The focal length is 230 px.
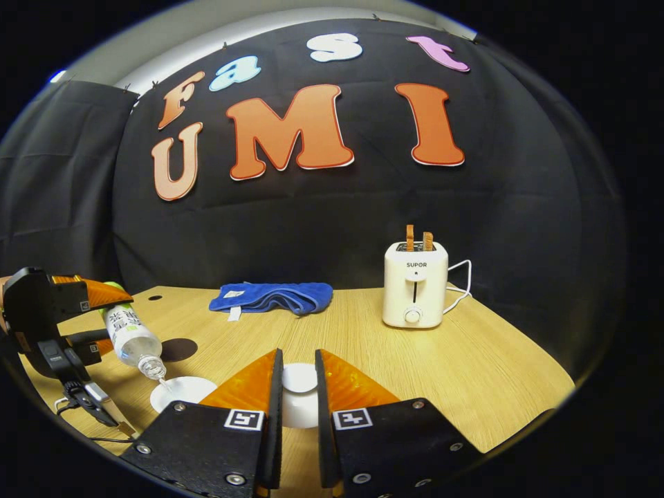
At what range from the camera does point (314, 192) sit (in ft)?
1.76

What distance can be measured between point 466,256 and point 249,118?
2.413 ft

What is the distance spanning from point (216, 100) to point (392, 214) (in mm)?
703

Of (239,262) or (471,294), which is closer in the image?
(471,294)

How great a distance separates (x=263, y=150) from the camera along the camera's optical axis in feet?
1.73

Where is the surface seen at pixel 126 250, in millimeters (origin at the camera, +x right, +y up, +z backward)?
(-903, 4, -661)

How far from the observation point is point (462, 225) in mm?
482

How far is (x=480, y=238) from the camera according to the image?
0.48m

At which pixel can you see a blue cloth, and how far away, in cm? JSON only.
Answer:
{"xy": [269, 298], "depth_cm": 50.7}

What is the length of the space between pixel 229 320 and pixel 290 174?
435 mm

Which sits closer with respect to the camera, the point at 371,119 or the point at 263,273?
the point at 371,119

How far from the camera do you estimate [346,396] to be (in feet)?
0.28

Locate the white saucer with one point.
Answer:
(183, 391)

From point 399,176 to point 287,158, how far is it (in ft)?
0.94

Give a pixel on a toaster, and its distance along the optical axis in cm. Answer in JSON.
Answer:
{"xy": [415, 285], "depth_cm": 33.8}

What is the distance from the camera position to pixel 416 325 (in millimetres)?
353

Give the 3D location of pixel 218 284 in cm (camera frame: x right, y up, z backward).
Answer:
(-36.9, -13.4, -64.8)

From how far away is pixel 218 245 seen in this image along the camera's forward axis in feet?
2.01

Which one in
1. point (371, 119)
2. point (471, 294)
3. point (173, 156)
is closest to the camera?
point (371, 119)

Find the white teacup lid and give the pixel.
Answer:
(299, 379)

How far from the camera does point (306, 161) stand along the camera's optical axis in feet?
1.69
